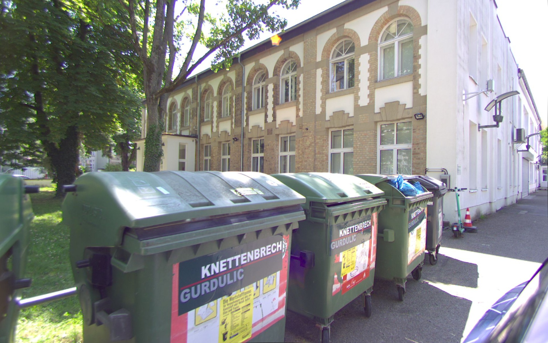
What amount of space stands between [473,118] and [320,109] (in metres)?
5.30

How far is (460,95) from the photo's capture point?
828 cm

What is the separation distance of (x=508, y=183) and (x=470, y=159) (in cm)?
846

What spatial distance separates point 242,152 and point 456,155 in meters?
10.0

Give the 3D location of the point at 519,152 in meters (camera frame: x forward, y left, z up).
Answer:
(18.39, -16.15, 1.00)

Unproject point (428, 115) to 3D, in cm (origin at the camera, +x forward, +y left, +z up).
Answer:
(872, -486, 157)

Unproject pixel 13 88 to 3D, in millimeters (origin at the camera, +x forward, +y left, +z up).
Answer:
(12054, 10921, 3270)

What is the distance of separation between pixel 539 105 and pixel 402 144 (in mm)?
30280

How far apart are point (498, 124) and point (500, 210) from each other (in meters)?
3.64

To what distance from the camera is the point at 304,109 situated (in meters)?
12.3

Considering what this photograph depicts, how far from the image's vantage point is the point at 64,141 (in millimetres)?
13951

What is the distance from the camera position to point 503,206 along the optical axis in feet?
45.2

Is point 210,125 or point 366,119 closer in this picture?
point 366,119

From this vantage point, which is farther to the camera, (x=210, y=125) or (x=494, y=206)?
(x=210, y=125)

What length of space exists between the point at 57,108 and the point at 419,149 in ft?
46.1

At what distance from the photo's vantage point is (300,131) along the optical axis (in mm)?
12504

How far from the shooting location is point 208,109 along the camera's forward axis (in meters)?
19.2

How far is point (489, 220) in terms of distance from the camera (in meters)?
9.61

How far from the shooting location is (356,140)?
1053cm

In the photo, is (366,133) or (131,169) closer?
(131,169)

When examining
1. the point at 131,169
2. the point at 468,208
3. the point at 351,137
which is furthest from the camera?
the point at 351,137

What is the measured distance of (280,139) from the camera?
45.1ft

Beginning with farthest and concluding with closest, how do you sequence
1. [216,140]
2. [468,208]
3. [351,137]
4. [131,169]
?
[216,140] → [351,137] → [468,208] → [131,169]
